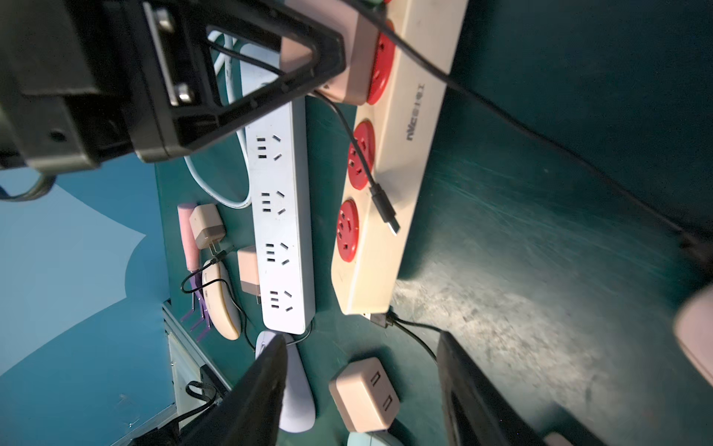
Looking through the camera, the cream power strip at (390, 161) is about 12.6 cm away.
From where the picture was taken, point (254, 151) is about 20.1 cm away.
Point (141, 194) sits 51.3 cm from the camera.
